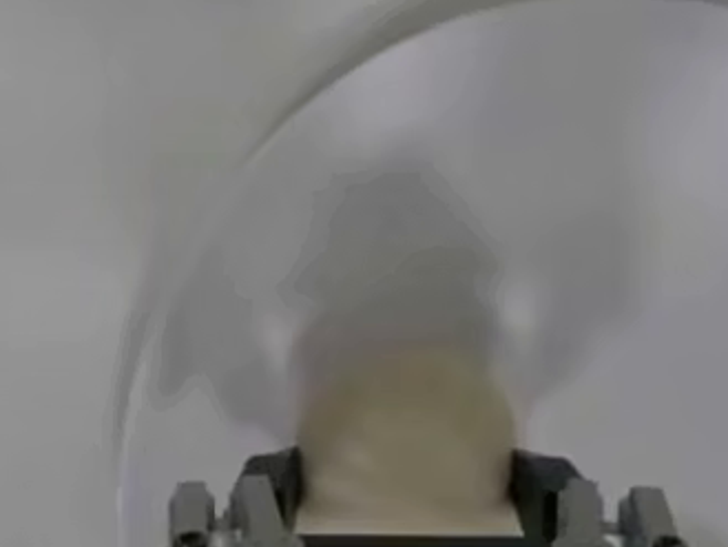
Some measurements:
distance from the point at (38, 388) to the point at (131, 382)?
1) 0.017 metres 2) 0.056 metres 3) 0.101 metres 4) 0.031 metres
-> 4
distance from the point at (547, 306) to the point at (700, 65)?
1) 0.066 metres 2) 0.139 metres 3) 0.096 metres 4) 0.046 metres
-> 3
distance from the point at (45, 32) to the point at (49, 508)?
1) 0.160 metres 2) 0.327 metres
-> 1
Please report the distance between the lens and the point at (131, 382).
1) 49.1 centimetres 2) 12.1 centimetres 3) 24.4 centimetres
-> 3
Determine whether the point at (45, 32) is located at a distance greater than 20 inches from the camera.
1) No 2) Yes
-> 1
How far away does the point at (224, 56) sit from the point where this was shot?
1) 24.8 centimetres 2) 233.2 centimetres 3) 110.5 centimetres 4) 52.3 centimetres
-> 1
